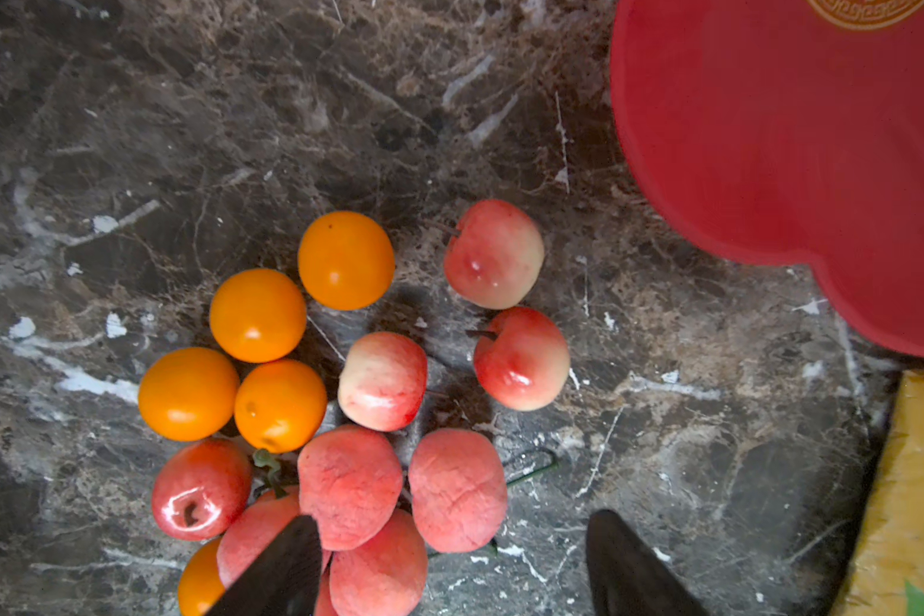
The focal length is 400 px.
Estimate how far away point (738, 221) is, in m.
0.12
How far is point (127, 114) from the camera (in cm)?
15.0
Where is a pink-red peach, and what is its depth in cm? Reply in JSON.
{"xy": [458, 483], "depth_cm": 14.0}
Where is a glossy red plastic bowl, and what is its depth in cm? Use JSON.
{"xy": [817, 86], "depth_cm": 14.7}
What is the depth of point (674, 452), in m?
0.18
